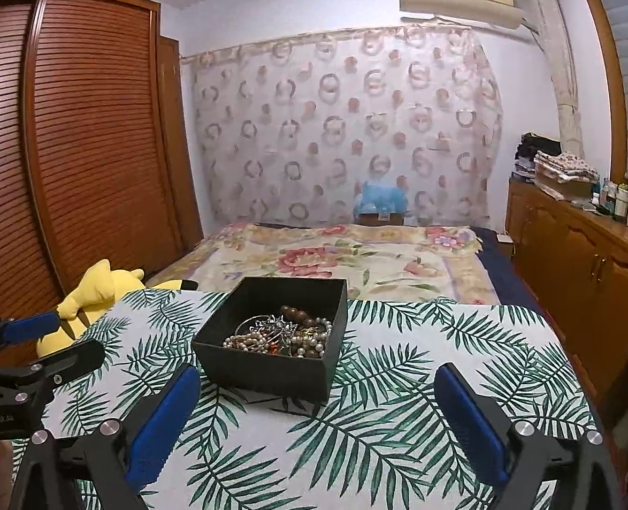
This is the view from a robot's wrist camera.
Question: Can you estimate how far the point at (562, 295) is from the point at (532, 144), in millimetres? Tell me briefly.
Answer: Approximately 1035 mm.

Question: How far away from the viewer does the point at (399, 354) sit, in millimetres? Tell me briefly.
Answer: Roughly 281 mm from the viewpoint.

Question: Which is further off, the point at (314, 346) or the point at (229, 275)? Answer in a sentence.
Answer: The point at (229, 275) is the more distant one.

